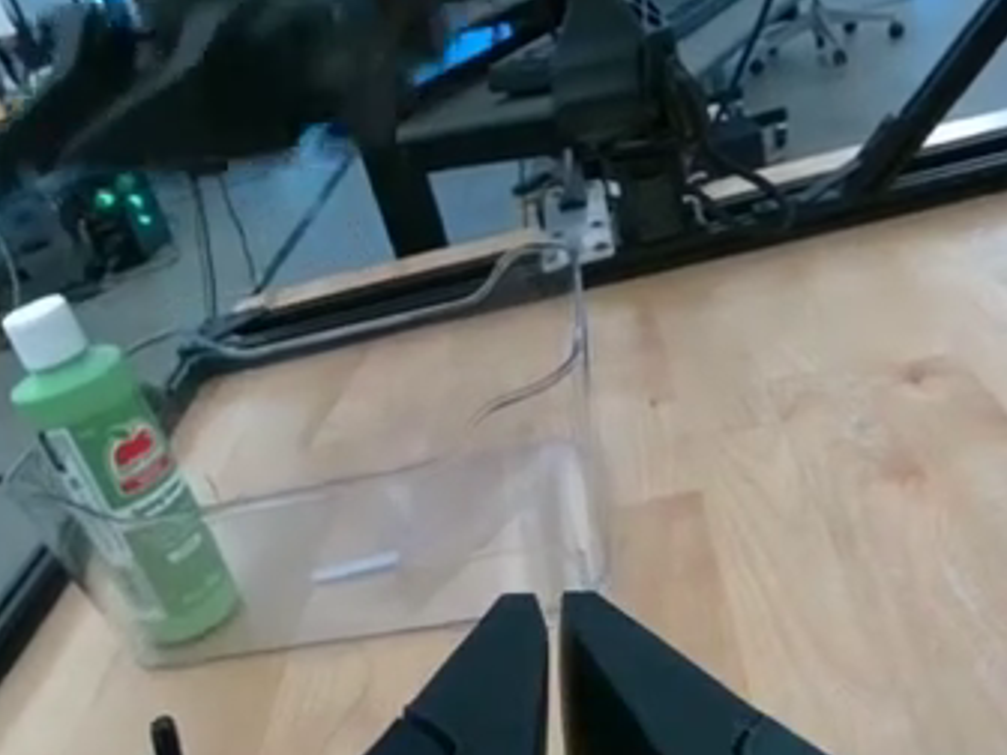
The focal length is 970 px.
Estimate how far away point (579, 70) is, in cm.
63.0
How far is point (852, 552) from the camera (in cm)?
38.5
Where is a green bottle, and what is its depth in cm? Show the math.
Pixel: (79, 402)
Edge pixels: (27, 304), (209, 631)
Span in pixels = sqrt((209 - 27)^2 + (631 - 304)^2) = 374 px
Actual span: about 15.8 cm
Depth = focal length * actual span / span in pixels = 970 * 15.8 / 374 = 41.0 cm
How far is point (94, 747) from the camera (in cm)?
41.2
